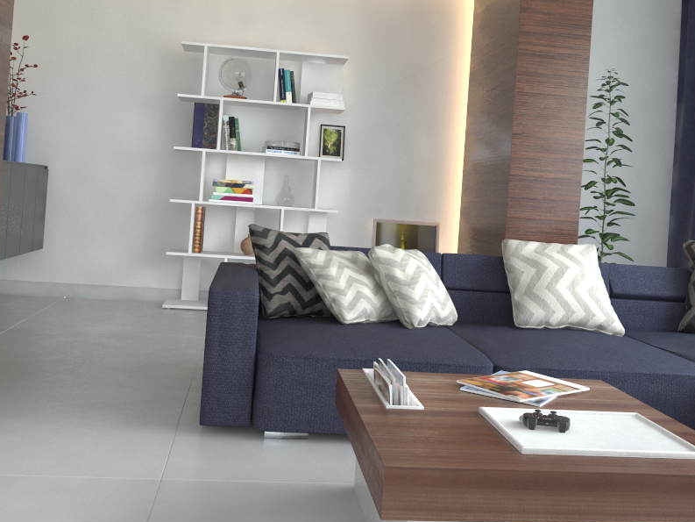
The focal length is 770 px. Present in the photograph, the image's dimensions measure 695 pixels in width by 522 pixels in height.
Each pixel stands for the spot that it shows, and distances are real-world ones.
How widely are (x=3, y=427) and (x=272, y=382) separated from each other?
90 cm

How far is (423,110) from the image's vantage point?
5692 mm

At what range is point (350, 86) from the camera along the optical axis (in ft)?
18.4

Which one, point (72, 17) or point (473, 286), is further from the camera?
point (72, 17)

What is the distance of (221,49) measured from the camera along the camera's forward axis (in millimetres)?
5254

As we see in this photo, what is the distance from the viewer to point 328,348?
107 inches

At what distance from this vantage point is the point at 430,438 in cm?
168

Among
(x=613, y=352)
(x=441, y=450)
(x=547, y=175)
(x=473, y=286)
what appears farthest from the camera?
(x=547, y=175)

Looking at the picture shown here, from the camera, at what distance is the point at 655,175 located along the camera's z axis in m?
5.83

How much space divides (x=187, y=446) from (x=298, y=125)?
3.42 meters

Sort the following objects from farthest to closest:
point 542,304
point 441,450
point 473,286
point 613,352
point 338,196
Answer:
point 338,196 > point 473,286 > point 542,304 > point 613,352 > point 441,450

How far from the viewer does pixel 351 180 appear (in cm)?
567

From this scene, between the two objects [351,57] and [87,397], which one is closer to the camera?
[87,397]

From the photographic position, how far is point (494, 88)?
4.97 meters

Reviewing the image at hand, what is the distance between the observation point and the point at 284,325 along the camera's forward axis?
311 cm

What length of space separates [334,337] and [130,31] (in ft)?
11.5

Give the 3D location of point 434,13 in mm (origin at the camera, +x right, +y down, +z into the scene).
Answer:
(648, -1840, 5637)

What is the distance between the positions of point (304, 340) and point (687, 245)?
214 centimetres

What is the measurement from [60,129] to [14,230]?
3.26 feet

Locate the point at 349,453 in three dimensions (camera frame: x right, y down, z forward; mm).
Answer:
(5, 626, 2608)

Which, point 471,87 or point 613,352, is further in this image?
point 471,87

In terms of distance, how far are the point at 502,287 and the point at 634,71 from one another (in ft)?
9.74

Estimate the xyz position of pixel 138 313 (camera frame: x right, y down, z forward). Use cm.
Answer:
(-134, 33, 503)
